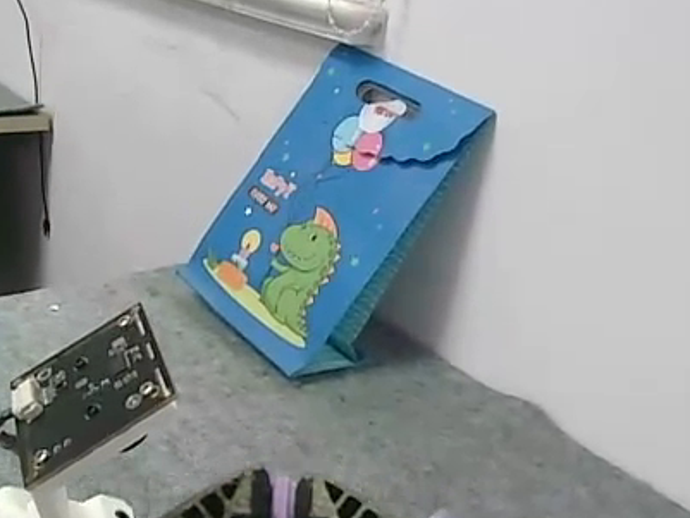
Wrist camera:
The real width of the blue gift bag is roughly 28.9 cm.
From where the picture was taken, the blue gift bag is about 68.6 cm away.
